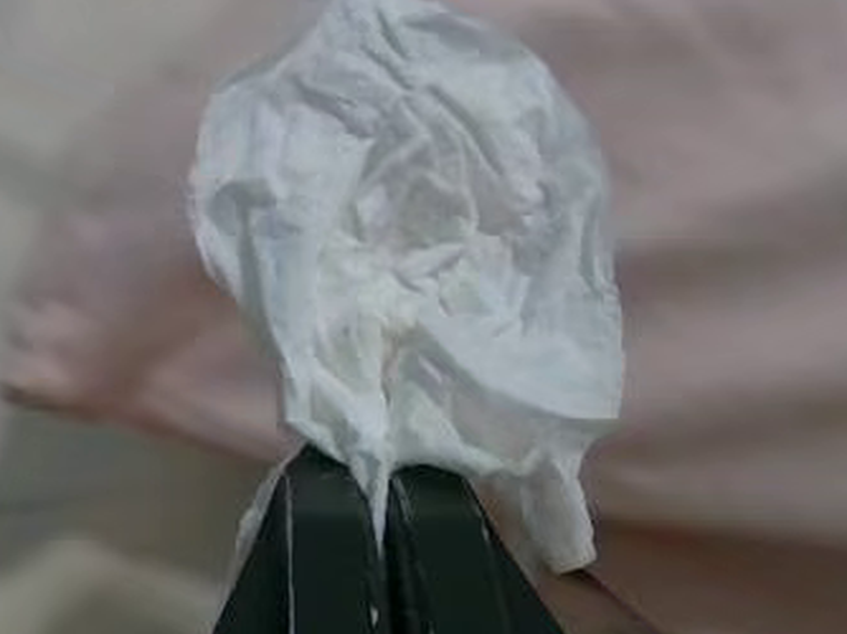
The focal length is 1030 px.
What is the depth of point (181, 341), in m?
0.18
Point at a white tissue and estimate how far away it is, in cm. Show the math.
Pixel: (396, 178)
Endpoints: (312, 28), (583, 561)
Size in pixels = √((583 − 312)² + (561 − 28)²) = 598 px
True size ≈ 6.9 cm
Distance = focal length × true size / size in pixels = 1030 × 6.9 / 598 = 11.9 cm
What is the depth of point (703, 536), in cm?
18.3
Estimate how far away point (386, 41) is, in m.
0.12
